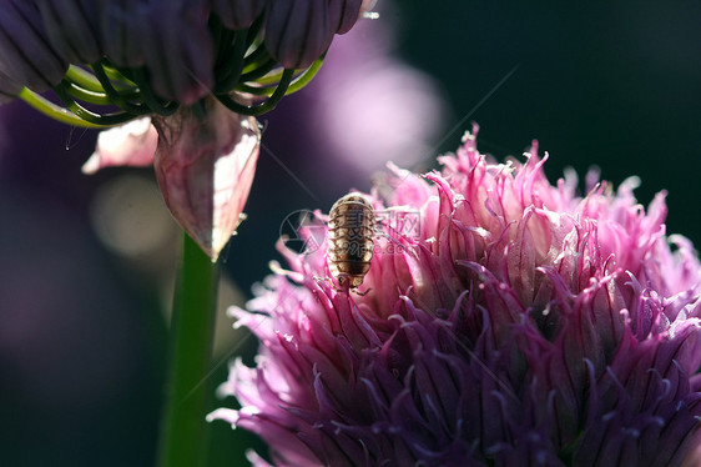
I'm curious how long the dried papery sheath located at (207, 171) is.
roughly 1.3 centimeters
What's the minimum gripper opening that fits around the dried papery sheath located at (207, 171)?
roughly 0.8 centimeters
